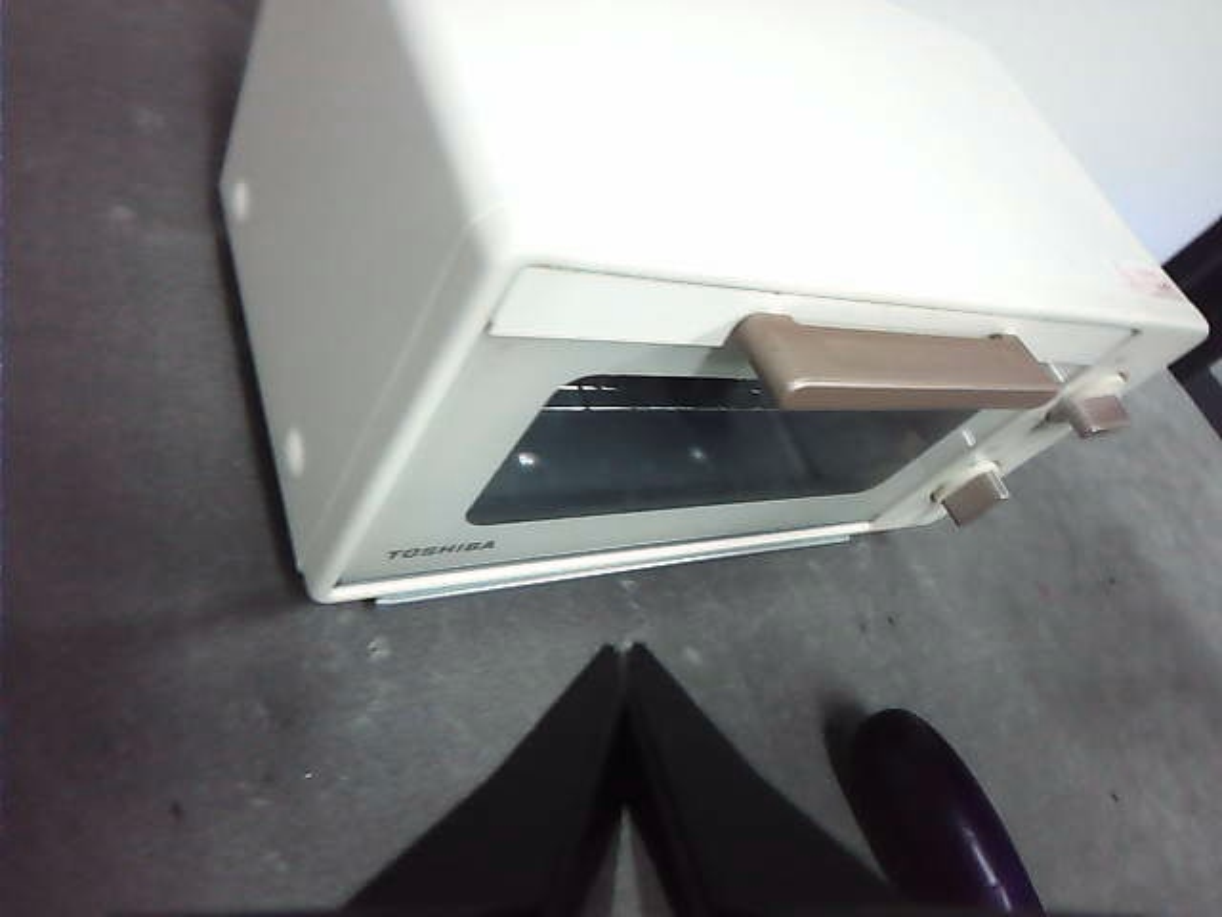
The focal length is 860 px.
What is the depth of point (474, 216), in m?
0.189
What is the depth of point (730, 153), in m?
0.254
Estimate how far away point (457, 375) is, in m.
0.218
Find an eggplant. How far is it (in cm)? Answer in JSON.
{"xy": [940, 812], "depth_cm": 36.3}
